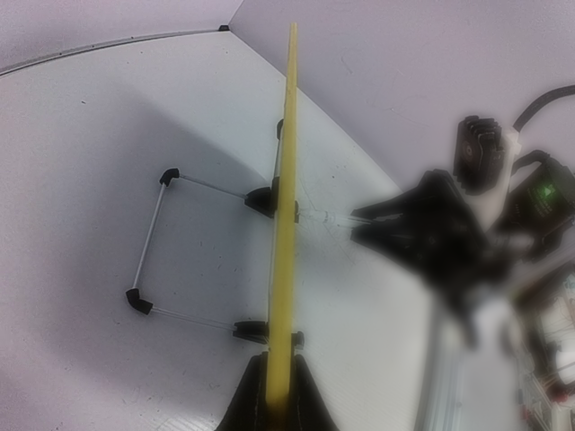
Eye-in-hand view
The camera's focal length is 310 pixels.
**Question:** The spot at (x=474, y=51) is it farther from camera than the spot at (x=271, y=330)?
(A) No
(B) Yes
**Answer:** B

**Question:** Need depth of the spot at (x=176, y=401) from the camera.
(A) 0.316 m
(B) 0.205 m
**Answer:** B

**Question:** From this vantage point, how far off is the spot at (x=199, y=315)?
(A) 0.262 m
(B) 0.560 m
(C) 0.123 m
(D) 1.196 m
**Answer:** A

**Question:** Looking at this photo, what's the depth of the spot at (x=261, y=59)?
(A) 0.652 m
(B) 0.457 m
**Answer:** A

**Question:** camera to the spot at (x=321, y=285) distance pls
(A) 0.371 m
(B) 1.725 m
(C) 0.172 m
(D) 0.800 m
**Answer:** A

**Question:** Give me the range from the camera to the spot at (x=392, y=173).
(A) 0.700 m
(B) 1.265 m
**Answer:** A

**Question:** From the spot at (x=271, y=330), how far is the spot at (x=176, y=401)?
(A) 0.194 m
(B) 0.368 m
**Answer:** A

